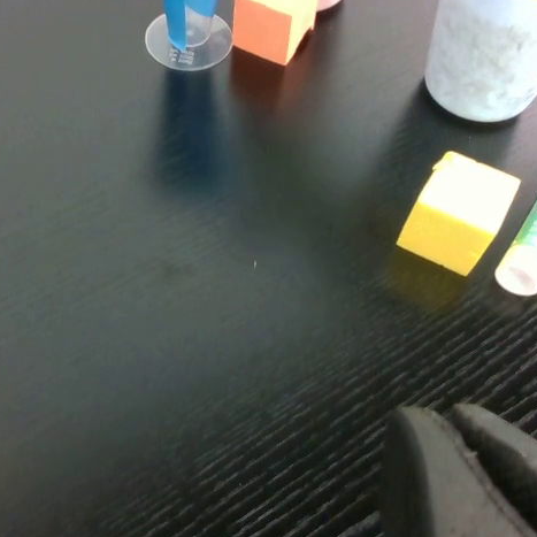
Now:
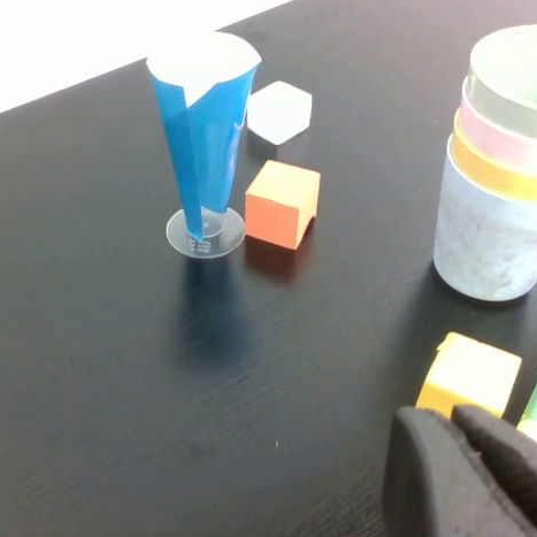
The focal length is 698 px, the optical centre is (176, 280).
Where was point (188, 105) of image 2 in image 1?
out of view
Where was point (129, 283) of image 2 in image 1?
[102, 94]
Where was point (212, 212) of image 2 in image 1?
[198, 15]
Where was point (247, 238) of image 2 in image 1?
[234, 50]
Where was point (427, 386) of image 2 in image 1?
[418, 207]
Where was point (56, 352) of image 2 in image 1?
[22, 164]
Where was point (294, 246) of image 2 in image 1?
[285, 62]
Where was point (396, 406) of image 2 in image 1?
[381, 230]
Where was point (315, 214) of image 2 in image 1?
[312, 27]
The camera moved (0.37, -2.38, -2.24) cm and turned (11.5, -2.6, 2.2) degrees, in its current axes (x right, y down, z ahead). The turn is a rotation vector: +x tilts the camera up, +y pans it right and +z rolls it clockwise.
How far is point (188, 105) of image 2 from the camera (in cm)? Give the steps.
Match in image 1: out of view, so can't triangulate
Depth ≈ 35.5 cm
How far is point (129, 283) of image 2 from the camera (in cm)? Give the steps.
Match in image 1: (102, 94)
Lens distortion: small
With the camera's turn undone = (102, 94) rotated by (-11.5, 2.6, -2.2) degrees = (132, 241)
Disparity in y = 241 - 283 = -42 px
Pixels from centre = 241 - 280 = -39 px
Depth = (focal length · move down - pixels from centre · move ahead) / disparity = (698 · (-2.38) - (-39) · (-2.24)) / (-42) = (-1661.24 - 87.36) / (-42) = -1748.6 / (-42) = 41.6 cm
